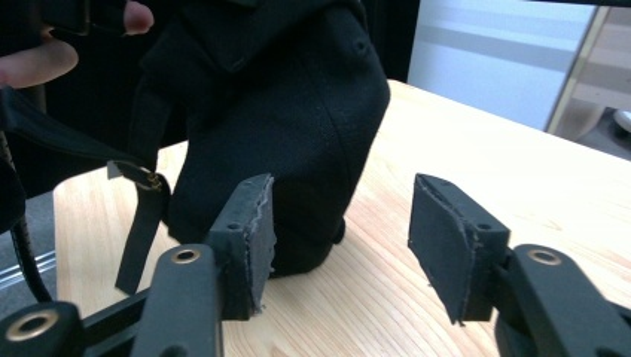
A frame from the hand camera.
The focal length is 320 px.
Give me the depth of the surface at column 106, row 296. (in cm)
Answer:
~27.1 cm
What's the depth to the surface at column 55, row 213 (cm)?
Answer:
~36.4 cm
what's the real distance the surface at column 347, row 31 to the cap @ column 298, row 112
(in cm)
Answer:
~4.6 cm
closer one? the surface at column 427, row 30 / the strap @ column 140, row 216
Answer:
The strap @ column 140, row 216
Compared with the cap @ column 298, row 112, is the surface at column 430, row 275 farther from the camera? Yes or no?
Answer:
No
whether the surface at column 585, row 161 is farther from the viewer than the surface at column 469, row 98
Yes or no?
Answer:
No
What distance is the surface at column 347, row 31 from the camera at (cm)?
Answer:
~15.9 cm
